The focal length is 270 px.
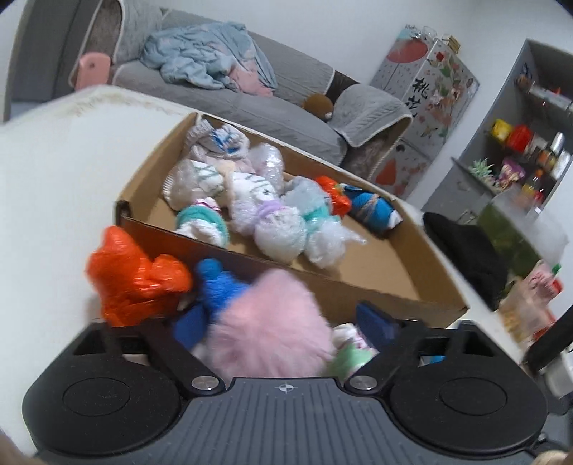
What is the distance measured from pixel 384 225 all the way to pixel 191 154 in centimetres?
25.7

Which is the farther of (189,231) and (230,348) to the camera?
(189,231)

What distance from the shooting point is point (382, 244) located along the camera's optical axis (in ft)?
1.168

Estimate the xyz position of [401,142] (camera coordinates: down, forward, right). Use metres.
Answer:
(-0.616, 1.463, 0.700)

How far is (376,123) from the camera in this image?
3.754ft

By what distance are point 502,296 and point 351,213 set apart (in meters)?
0.380

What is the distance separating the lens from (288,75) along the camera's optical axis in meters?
1.434

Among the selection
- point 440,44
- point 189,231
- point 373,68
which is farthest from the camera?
point 373,68

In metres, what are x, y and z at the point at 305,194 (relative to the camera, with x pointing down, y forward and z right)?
(-0.044, 0.240, 0.016)

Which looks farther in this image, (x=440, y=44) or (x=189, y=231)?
(x=440, y=44)

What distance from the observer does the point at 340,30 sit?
135.9 cm

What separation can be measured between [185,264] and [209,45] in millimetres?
1377

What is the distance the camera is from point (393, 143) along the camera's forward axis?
1.236m

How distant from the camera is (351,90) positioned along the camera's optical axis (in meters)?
1.353

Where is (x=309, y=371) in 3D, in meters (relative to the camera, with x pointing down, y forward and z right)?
(0.057, 0.110, 0.010)

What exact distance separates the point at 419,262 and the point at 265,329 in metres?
0.277

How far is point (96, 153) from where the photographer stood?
223 mm

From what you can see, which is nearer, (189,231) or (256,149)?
(189,231)

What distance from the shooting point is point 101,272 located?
0.335 feet

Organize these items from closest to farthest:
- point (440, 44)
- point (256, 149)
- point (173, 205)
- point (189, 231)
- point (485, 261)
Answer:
point (189, 231), point (173, 205), point (256, 149), point (485, 261), point (440, 44)

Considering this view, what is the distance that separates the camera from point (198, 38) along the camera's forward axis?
101.3 centimetres

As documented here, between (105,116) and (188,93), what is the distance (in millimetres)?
806

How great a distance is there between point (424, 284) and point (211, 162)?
11.07 inches
